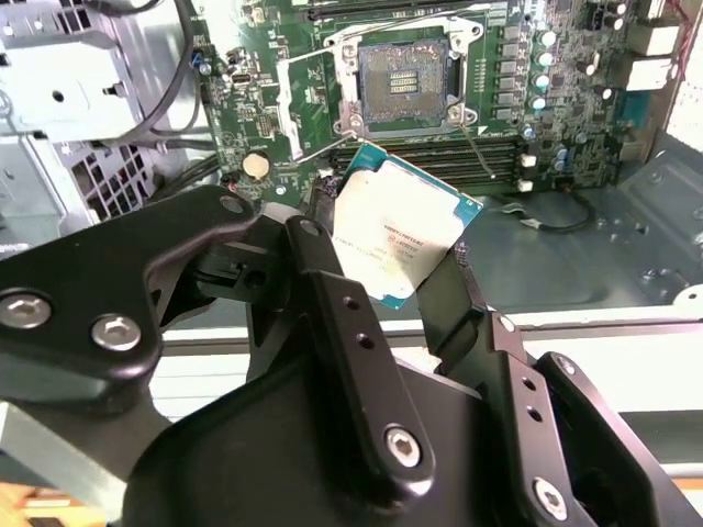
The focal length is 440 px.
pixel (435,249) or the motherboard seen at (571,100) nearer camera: Pixel (435,249)
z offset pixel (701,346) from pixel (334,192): 8.6cm
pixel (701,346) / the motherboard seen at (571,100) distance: 17.6cm
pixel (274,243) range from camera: 11.2cm
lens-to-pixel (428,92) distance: 29.9cm
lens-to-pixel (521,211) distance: 32.4cm
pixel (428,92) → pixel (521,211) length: 11.1cm
